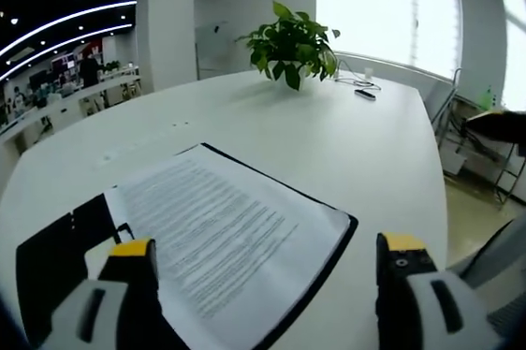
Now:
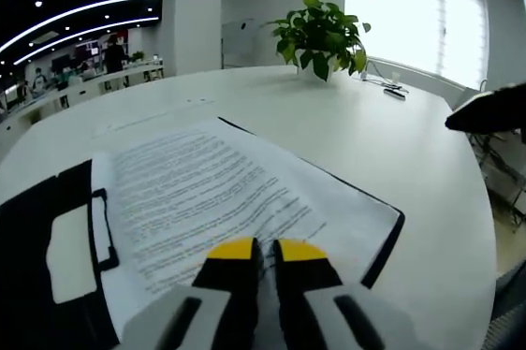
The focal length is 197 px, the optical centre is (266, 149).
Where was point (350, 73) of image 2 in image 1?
[321, 78]
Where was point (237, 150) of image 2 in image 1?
[225, 179]
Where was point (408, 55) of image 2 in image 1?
[381, 49]
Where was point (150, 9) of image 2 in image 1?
[123, 17]
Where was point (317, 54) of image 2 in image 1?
[289, 66]
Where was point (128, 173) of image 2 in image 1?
[142, 206]
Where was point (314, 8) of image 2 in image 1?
[285, 20]
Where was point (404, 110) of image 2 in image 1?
[375, 113]
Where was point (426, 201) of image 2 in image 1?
[380, 206]
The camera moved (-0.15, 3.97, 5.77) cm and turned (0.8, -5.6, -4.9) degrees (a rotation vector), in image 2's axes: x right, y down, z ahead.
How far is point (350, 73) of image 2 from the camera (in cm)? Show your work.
Same point in image 1: (321, 78)
Lens distortion: too large to triangulate
Depth by eye ≈ 70.5 cm
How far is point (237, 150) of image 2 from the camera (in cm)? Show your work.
Same point in image 1: (225, 179)
Lens distortion: small
Corrected for the turn = (225, 179) rotated by (-0.8, 5.6, 4.9) degrees = (242, 179)
Parallax in y = 179 − 150 = 29 px
Pixels from centre = 179 − 149 = 30 px
Depth = (focal length × move down − pixels from centre × move ahead) / parallax = (197 × 3.97 − 30 × 5.77) / 29 = (782.09 − 173.1) / 29 = 608.99 / 29 = 21.0 cm
